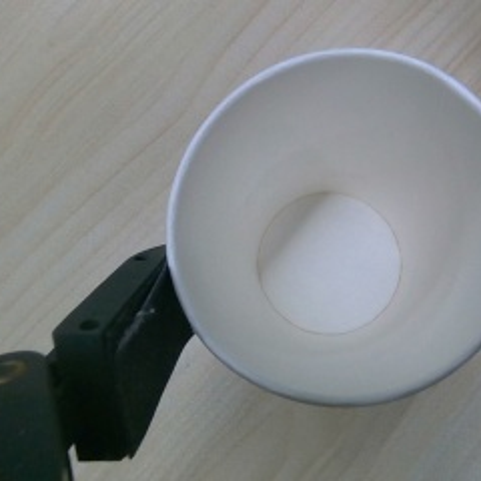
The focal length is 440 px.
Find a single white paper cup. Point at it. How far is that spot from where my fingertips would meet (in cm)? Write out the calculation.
Where the fingertips would meet: pixel (336, 269), depth: about 11.4 cm
Single white paper cup: pixel (345, 227), depth: about 13.7 cm
Forward = object depth - fingertip depth = 13.7 - 11.4 = 2.3 cm
Right of the fingertips: about 0.5 cm
Down from the fingertips: about -1.2 cm
Total distance = sqrt(forward^2 + right^2 + down^2) = sqrt(2.3^2 + 0.5^2 + (-1.2)^2) = 2.6 cm
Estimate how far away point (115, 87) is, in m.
0.18
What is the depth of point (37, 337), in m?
0.17
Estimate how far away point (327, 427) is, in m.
0.16
